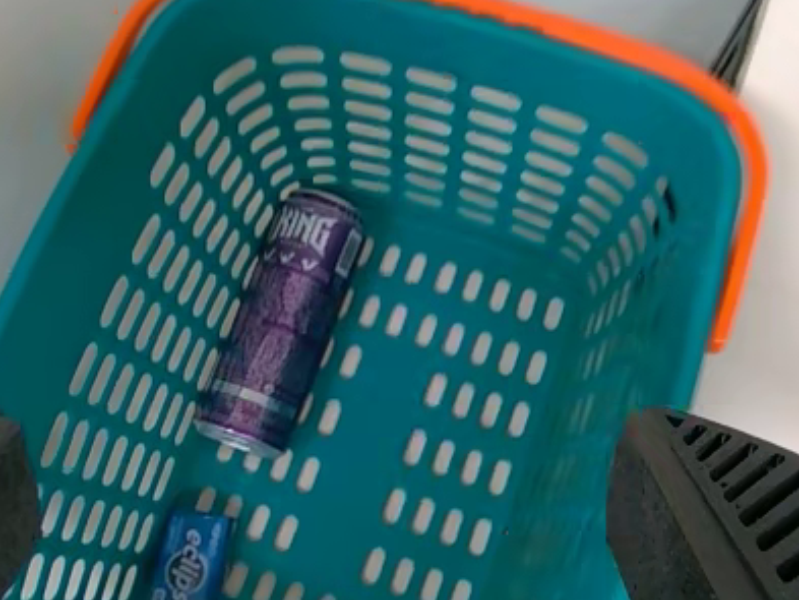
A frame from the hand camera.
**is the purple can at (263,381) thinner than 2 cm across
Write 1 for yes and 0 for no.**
0

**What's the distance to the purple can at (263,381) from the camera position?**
44.4 cm.

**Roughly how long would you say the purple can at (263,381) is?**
15.7 cm.

